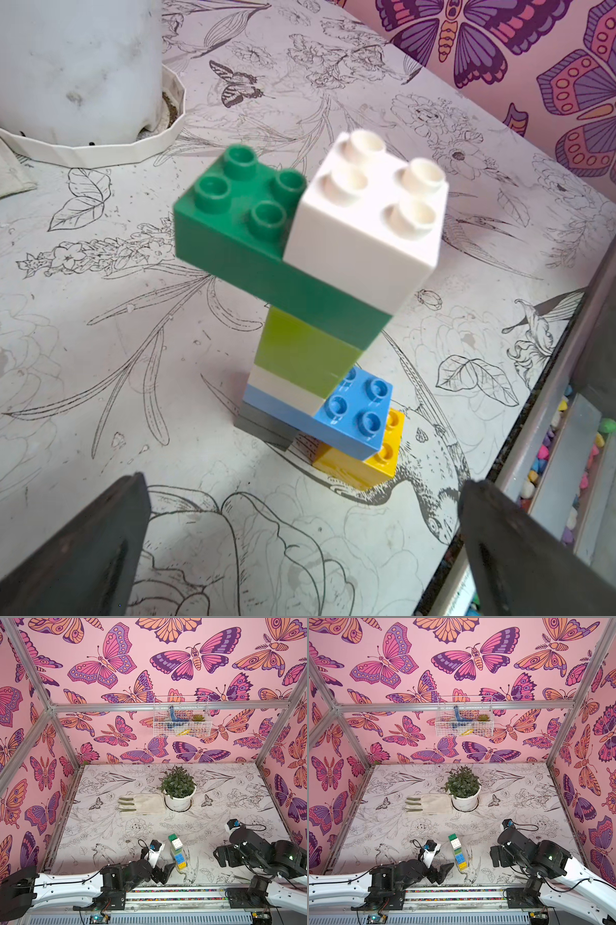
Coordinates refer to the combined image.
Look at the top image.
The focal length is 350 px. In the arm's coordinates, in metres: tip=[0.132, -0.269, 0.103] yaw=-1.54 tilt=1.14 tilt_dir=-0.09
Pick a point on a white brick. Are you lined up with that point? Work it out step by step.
White brick: pixel (363, 229)
Spot straight below the gripper: (256, 536)
Gap right in the picture ≈ -0.004 m
Gap up in the picture ≈ 0.038 m
Picture right, in the arm's axes = (cos(yaw), sin(yaw)) = (cos(-1.54), sin(-1.54)) = (0.031, -1.000)
Picture up, in the arm's axes = (-sin(yaw), cos(yaw)) = (1.000, 0.031)
Move = gap right · picture right + gap up · picture up = -0.004 · (0.031, -1.000) + 0.038 · (1.000, 0.031) = (0.038, 0.005) m
Goal = tip + move = (0.132, -0.269) + (0.038, 0.005) = (0.170, -0.264) m
Length of the move = √(0.038² + 0.005²) = 0.038 m
Lined up (within 0.02 m)? 0.038 ≥ 0.02, so no
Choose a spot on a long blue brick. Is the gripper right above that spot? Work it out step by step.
Long blue brick: pixel (353, 411)
Spot straight below the gripper: (256, 536)
Gap right in the picture ≈ 0.031 m
Gap up in the picture ≈ 0.040 m
Picture right, in the arm's axes = (cos(yaw), sin(yaw)) = (cos(-1.54), sin(-1.54)) = (0.031, -1.000)
Picture up, in the arm's axes = (-sin(yaw), cos(yaw)) = (1.000, 0.031)
Move = gap right · picture right + gap up · picture up = 0.031 · (0.031, -1.000) + 0.040 · (1.000, 0.031) = (0.041, -0.030) m
Goal = tip + move = (0.132, -0.269) + (0.041, -0.030) = (0.173, -0.299) m
Length of the move = √(0.041² + (-0.030)²) = 0.051 m
Lined up (within 0.02 m)? 0.051 ≥ 0.02, so no
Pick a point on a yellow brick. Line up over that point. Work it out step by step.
Yellow brick: pixel (364, 468)
Spot straight below the gripper: (256, 536)
Gap right in the picture ≈ 0.046 m
Gap up in the picture ≈ 0.025 m
Picture right, in the arm's axes = (cos(yaw), sin(yaw)) = (cos(-1.54), sin(-1.54)) = (0.031, -1.000)
Picture up, in the arm's axes = (-sin(yaw), cos(yaw)) = (1.000, 0.031)
Move = gap right · picture right + gap up · picture up = 0.046 · (0.031, -1.000) + 0.025 · (1.000, 0.031) = (0.026, -0.045) m
Goal = tip + move = (0.132, -0.269) + (0.026, -0.045) = (0.158, -0.314) m
Length of the move = √(0.026² + (-0.045)²) = 0.052 m
Lined up before the move (within 0.02 m)? 0.052 ≥ 0.02, so no
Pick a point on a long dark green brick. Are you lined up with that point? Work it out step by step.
Long dark green brick: pixel (236, 223)
Spot straight below the gripper: (256, 536)
Gap right in the picture ≈ -0.030 m
Gap up in the picture ≈ 0.051 m
Picture right, in the arm's axes = (cos(yaw), sin(yaw)) = (cos(-1.54), sin(-1.54)) = (0.031, -1.000)
Picture up, in the arm's axes = (-sin(yaw), cos(yaw)) = (1.000, 0.031)
Move = gap right · picture right + gap up · picture up = -0.030 · (0.031, -1.000) + 0.051 · (1.000, 0.031) = (0.050, 0.032) m
Goal = tip + move = (0.132, -0.269) + (0.050, 0.032) = (0.182, -0.237) m
Length of the move = √(0.050² + 0.032²) = 0.059 m
Lined up (within 0.02 m)? 0.059 ≥ 0.02, so no
